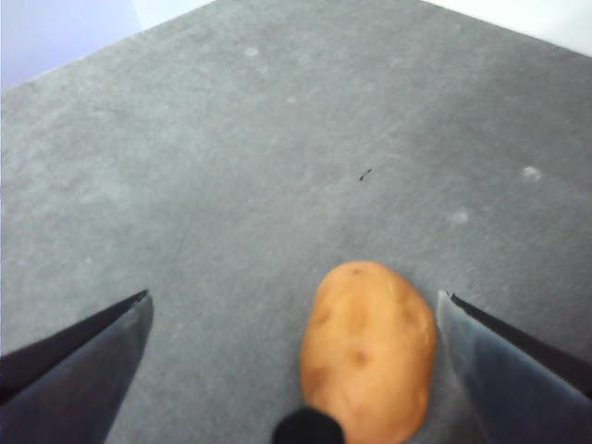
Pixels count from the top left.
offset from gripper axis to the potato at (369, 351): right 3 cm, then down 5 cm
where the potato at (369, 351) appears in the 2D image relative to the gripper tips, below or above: below
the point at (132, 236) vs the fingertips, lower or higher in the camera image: higher
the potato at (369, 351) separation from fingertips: 6 cm
